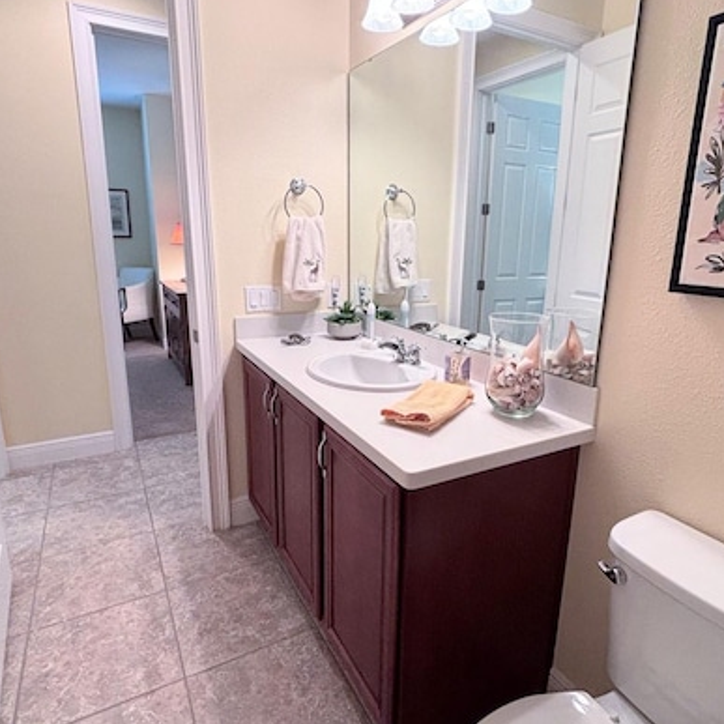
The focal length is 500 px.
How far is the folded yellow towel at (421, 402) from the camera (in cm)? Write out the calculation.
Edges: (398, 426), (465, 384)
Physical size ≈ 19.6 cm
Size in the image = √((465 - 398)² + (426 - 384)²) = 79 px
Depth = focal length × physical size / size in the image = 500 × 19.6 / 79 = 124.1 cm
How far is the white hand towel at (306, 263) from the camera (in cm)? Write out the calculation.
Edges: (303, 215), (303, 300)
Physical size ≈ 34.0 cm
Size in the image = 300 - 215 = 85 px
Depth = focal length × physical size / size in the image = 500 × 34.0 / 85 = 200.0 cm
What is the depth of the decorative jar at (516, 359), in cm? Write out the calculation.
Edges: (519, 312), (513, 418)
Physical size ≈ 26.2 cm
Size in the image = √((519 - 513)² + (418 - 312)²) = 106 px
Depth = focal length × physical size / size in the image = 500 × 26.2 / 106 = 123.6 cm
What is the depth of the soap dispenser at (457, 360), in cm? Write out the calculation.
Edges: (460, 341), (458, 384)
Physical size ≈ 12.9 cm
Size in the image = √((460 - 458)² + (384 - 341)²) = 43 px
Depth = focal length × physical size / size in the image = 500 × 12.9 / 43 = 150.0 cm
